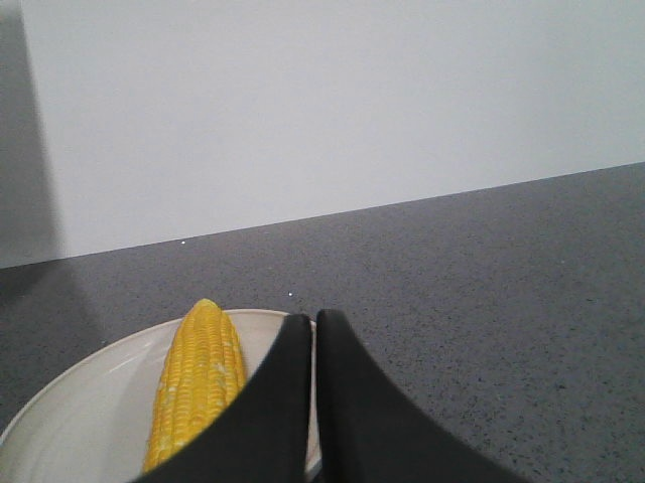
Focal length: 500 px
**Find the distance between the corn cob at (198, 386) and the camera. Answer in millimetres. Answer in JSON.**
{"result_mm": 247}

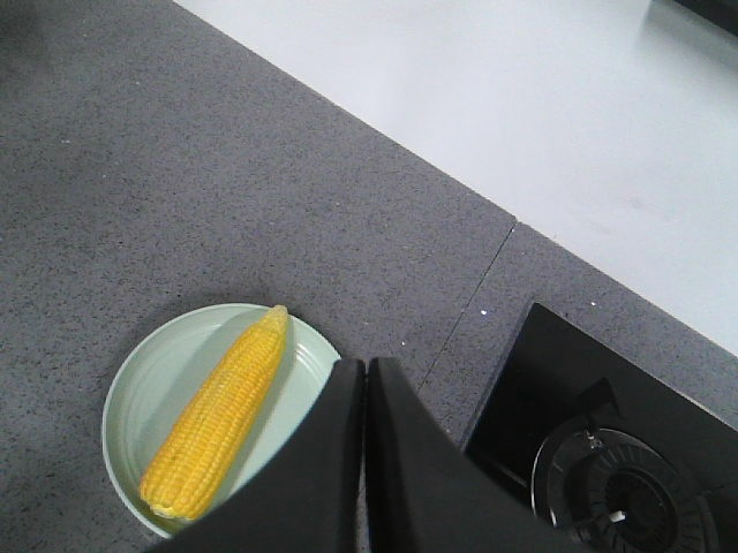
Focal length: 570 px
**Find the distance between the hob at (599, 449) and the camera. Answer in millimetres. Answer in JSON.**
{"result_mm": 509}

